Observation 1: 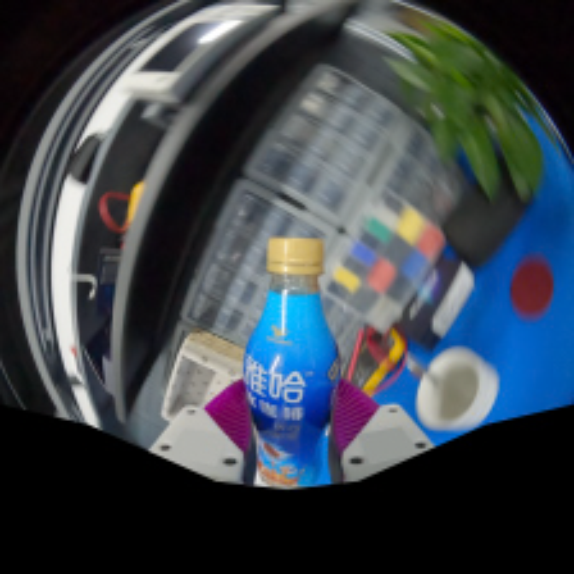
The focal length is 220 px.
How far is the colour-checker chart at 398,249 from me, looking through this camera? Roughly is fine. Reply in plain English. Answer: Roughly 318mm.
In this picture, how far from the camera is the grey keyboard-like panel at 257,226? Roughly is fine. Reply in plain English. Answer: 352mm, roughly.
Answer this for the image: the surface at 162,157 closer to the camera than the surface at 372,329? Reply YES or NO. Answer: YES.
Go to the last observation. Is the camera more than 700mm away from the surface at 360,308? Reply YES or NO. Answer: NO.
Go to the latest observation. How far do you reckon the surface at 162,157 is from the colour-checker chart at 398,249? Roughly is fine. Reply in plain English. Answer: Around 345mm.
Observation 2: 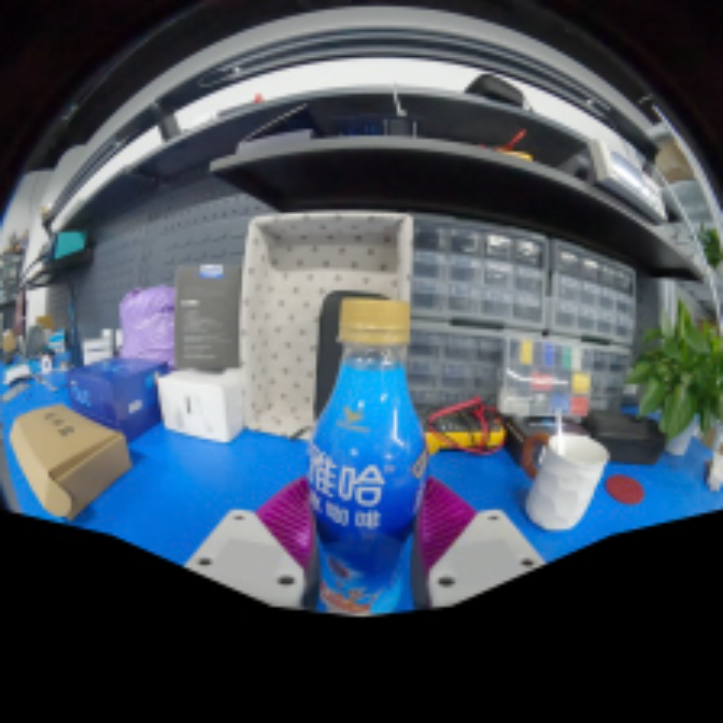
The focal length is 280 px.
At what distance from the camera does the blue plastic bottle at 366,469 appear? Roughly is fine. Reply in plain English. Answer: Roughly 94mm from the viewpoint.
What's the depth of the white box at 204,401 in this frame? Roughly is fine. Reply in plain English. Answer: About 393mm from the camera.
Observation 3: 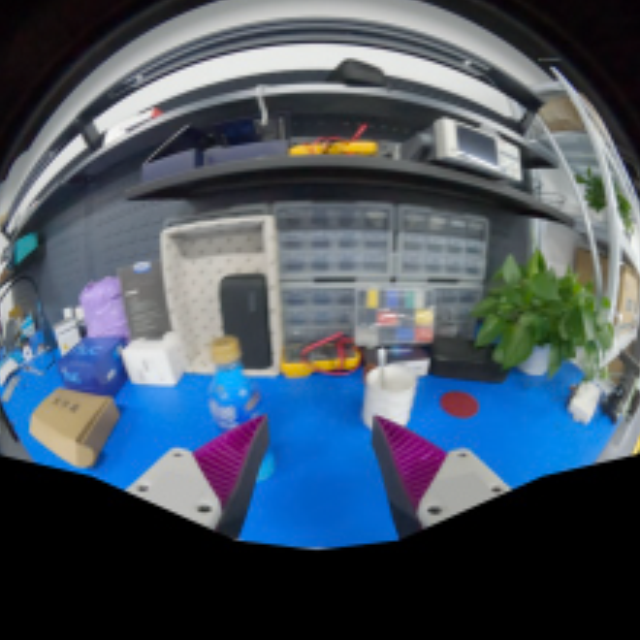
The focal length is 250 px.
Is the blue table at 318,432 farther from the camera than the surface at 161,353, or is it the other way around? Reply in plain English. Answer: the surface at 161,353
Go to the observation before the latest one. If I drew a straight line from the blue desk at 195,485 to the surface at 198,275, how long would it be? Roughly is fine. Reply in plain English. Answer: Somewhere around 366mm.
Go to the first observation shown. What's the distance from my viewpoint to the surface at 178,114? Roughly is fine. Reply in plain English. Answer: Depth: 205mm.
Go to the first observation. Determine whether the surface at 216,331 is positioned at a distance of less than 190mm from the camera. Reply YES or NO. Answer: NO.
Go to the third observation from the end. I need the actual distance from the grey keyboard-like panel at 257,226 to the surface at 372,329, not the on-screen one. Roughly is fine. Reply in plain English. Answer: 276mm
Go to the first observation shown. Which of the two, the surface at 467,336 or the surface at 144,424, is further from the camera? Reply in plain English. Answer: the surface at 144,424
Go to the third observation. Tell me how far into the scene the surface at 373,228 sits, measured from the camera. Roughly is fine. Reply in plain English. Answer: The depth is 551mm.
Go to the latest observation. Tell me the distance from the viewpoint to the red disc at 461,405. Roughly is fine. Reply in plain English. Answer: 449mm from the camera.
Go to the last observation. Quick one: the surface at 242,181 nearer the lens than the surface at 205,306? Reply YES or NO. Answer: YES.
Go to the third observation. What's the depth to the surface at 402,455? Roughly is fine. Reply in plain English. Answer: Its depth is about 98mm.
